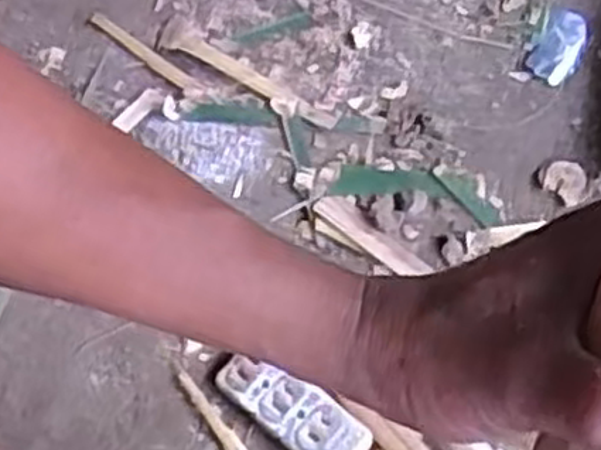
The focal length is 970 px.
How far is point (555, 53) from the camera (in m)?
0.839
